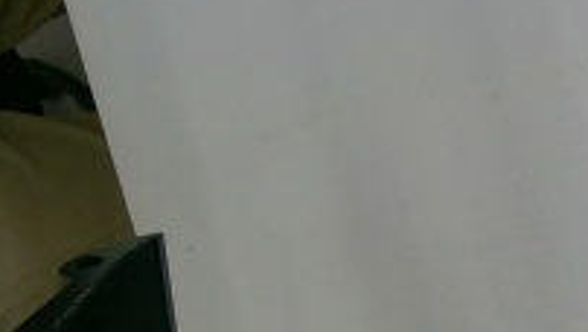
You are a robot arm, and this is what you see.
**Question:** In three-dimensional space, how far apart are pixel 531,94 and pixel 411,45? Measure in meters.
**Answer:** The distance is about 0.059 meters.

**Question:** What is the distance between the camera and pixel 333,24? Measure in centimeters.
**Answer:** Around 29.1 centimeters.

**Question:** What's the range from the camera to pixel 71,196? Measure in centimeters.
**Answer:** Around 42.4 centimeters.

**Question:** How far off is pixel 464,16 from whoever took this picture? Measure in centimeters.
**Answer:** Close to 28.6 centimeters.

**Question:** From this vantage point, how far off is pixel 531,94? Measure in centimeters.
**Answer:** About 27.7 centimeters.

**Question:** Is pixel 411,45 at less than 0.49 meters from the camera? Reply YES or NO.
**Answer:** YES.

